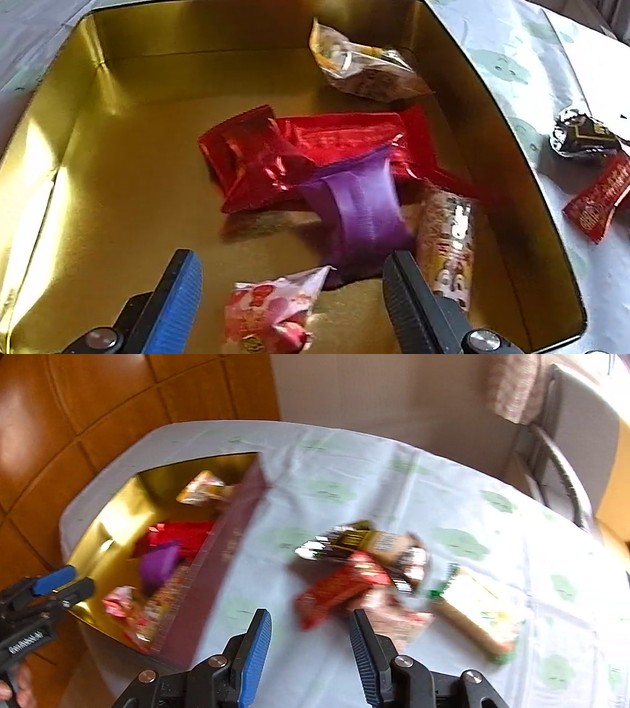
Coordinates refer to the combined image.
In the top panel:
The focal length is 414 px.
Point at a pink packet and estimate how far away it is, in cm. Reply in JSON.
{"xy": [267, 316], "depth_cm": 15.7}
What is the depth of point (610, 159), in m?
0.243
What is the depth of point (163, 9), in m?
0.296
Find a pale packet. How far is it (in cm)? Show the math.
Pixel: (365, 71)
Endpoints: (309, 48), (427, 93)
Size in pixels = sqrt((427 - 309)^2 + (93 - 48)^2) = 126 px
Real size ≈ 8.7 cm
Distance = focal length * real size / size in pixels = 414 * 8.7 / 126 = 28.6 cm
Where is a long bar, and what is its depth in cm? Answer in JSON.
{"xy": [449, 242], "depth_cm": 18.4}
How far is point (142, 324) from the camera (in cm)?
7.8
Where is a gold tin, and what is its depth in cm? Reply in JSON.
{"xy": [39, 151], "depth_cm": 22.2}
